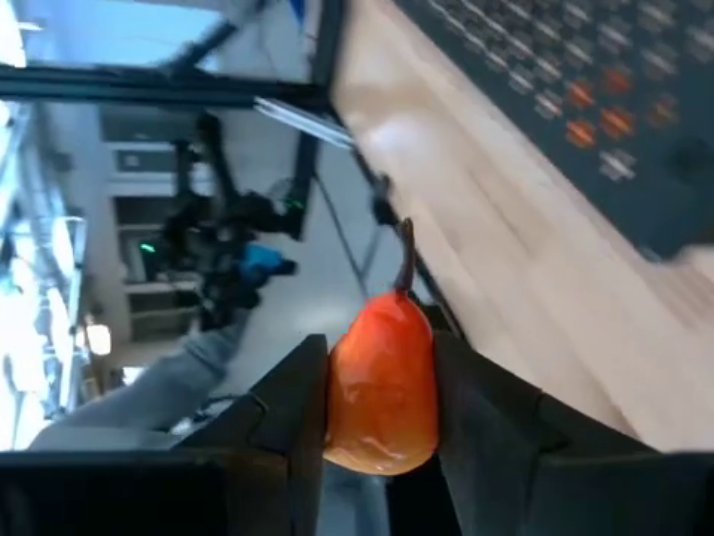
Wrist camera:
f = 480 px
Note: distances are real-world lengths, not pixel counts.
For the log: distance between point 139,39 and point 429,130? approx 5.305 m
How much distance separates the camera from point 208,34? That's 0.601 m.
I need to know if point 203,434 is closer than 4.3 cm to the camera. no
